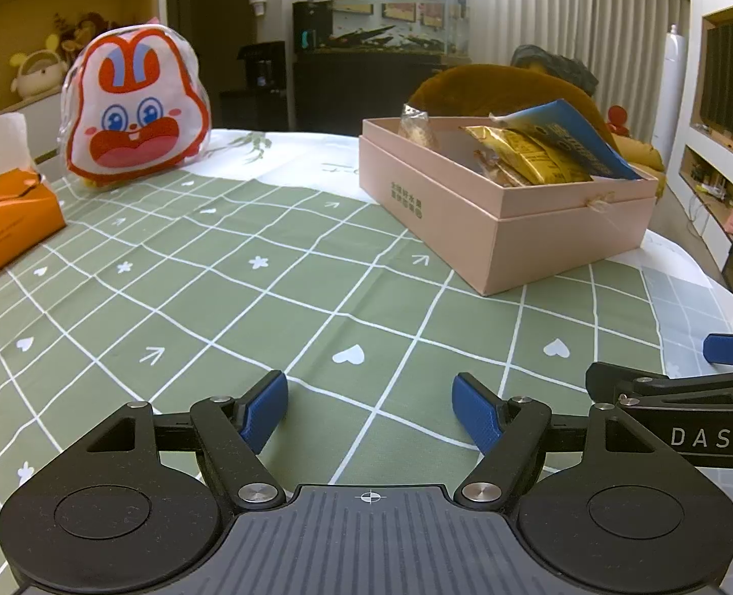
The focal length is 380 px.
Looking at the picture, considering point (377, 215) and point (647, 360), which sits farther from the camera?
point (377, 215)

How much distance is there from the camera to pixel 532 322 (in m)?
0.197

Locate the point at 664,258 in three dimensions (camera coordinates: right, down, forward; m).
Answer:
(0.269, -0.034, 0.265)

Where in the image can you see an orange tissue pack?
(5, 222)

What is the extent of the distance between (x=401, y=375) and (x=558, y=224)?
134 millimetres

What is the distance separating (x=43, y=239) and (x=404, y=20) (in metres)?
2.154

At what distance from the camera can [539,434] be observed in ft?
0.261

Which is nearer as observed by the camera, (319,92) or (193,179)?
(193,179)

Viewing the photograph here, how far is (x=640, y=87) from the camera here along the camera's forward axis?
295.1 cm

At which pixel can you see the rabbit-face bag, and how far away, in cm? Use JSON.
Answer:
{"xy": [137, 113], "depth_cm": 36.5}

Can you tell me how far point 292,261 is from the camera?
0.247 m

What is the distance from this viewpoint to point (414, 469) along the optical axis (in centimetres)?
13.1

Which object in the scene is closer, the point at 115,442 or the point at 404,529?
the point at 404,529

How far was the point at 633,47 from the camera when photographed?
2722 millimetres

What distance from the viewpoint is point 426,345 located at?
18.5cm

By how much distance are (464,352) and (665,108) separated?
4.657m

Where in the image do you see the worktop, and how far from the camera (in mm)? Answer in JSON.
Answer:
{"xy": [267, 311], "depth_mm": 207}

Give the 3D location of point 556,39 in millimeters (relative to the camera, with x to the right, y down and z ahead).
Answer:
(2144, -2915, 3173)

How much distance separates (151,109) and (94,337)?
0.334 meters

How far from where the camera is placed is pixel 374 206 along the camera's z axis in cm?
31.6
